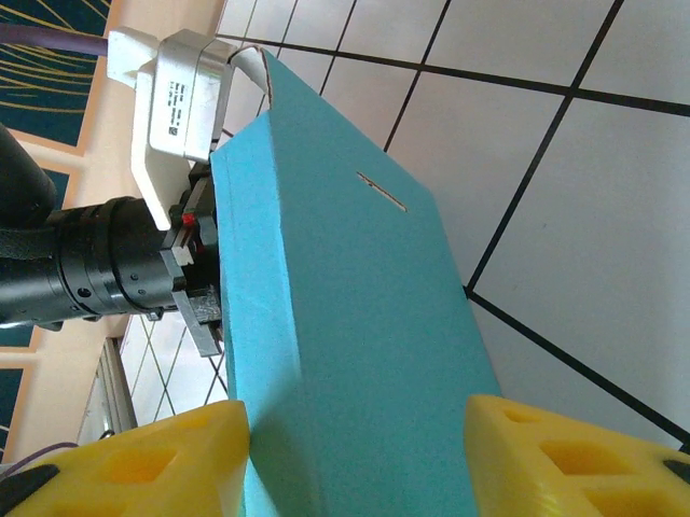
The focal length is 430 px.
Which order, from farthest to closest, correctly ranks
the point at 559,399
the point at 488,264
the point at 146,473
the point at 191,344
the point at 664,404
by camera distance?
the point at 191,344 → the point at 488,264 → the point at 559,399 → the point at 664,404 → the point at 146,473

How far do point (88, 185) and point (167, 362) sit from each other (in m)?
0.324

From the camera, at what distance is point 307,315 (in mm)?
100

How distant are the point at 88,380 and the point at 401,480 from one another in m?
0.869

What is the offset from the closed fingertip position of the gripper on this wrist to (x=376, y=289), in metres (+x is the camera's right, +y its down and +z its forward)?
(0.008, -0.027, 0.034)

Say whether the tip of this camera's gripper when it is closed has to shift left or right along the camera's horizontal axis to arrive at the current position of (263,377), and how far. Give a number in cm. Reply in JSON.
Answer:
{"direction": "left", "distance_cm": 2.0}

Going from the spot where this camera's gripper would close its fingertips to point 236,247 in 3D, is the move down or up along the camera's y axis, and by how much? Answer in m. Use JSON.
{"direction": "up", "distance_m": 0.039}

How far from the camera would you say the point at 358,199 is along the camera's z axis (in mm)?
147

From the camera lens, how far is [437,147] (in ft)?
0.777

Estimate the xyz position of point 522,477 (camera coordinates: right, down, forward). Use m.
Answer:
(0.027, 0.032, 0.063)

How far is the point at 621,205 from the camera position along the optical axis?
16.2 centimetres

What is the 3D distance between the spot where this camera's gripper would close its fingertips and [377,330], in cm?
3.0

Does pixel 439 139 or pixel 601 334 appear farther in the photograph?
pixel 439 139

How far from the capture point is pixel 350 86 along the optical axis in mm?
306

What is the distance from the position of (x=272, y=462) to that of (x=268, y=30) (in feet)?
1.452

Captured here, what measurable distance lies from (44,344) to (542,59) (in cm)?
82.7

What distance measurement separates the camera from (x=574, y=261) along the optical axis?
0.567 ft

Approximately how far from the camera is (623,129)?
6.51 inches

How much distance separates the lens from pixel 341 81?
0.317 meters

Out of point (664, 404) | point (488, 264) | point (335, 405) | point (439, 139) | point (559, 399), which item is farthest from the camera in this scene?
point (439, 139)

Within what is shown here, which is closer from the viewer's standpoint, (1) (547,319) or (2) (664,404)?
(2) (664,404)

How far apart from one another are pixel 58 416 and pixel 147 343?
378 millimetres

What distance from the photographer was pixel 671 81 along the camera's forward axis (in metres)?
0.156

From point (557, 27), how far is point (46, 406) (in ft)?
3.070

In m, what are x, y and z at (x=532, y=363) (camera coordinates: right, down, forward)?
(0.080, 0.043, 0.180)

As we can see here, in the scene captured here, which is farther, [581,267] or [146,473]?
[581,267]

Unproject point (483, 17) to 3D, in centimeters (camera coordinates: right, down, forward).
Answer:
(7.4, -13.1, 22.5)
